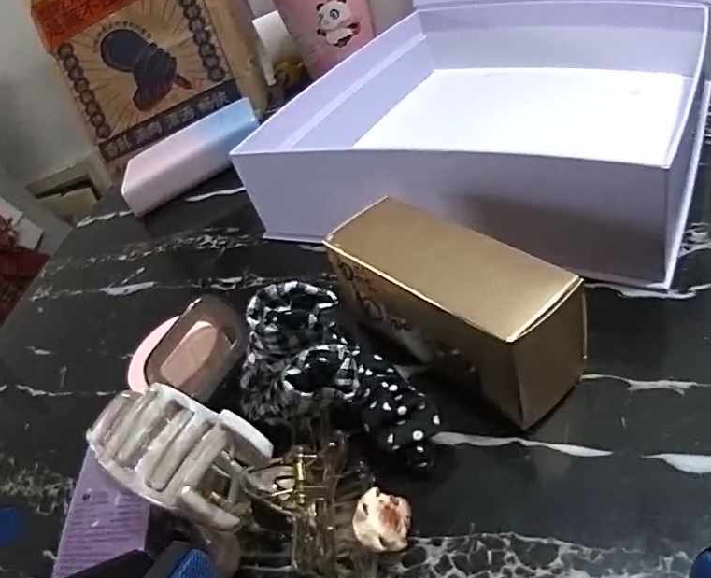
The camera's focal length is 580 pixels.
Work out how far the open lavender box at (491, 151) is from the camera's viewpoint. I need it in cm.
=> Somewhere near 21.8 cm.
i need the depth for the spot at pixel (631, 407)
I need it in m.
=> I'd estimate 0.181 m.
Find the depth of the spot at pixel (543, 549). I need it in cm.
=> The depth is 15.6 cm.
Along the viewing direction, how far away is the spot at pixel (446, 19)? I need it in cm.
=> Estimated at 41.7 cm.
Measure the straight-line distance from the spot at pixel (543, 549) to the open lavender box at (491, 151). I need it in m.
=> ~0.148 m
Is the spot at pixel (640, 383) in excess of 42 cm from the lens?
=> no
